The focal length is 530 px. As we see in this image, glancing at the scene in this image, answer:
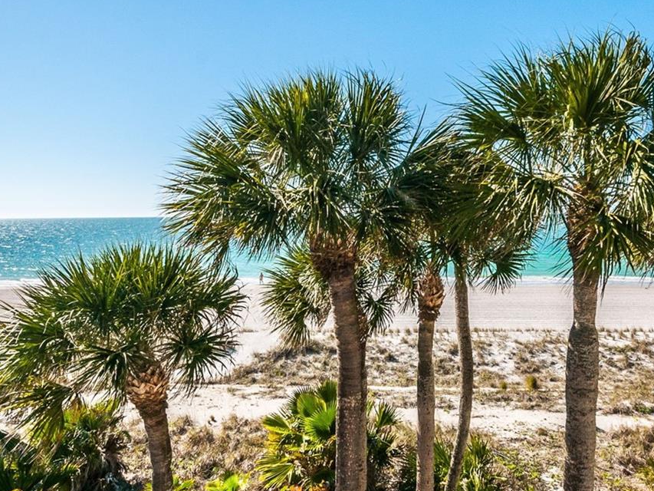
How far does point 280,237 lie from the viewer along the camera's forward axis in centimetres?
542

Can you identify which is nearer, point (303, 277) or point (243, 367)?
point (303, 277)

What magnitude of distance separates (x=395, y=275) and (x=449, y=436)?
8.06 metres

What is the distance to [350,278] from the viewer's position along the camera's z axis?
19.0 feet

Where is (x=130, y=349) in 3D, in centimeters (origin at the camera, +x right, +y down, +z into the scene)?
(-182, 97, 518)

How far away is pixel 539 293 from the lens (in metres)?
45.0

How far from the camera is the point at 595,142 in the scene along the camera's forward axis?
4.19 meters

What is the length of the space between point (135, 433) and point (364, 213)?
1318 centimetres

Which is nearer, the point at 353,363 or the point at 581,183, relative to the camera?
the point at 581,183

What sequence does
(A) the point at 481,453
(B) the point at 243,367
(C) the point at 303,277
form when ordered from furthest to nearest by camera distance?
1. (B) the point at 243,367
2. (A) the point at 481,453
3. (C) the point at 303,277

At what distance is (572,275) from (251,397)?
15460 millimetres

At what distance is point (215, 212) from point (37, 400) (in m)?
2.58

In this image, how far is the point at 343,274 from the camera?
574 centimetres

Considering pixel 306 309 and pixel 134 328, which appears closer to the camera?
pixel 134 328

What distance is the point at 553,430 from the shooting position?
13.8m

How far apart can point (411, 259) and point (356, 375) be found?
143cm

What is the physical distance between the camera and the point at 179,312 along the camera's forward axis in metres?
5.54

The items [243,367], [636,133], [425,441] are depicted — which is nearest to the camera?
[636,133]

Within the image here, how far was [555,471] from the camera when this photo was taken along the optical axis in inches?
435

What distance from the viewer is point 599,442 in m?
12.6

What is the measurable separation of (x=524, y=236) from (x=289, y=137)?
8.13 feet

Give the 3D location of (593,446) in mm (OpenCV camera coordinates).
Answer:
(2440, 1837, 4656)

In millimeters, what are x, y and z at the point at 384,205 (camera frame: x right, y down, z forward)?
(590, -403, 5242)
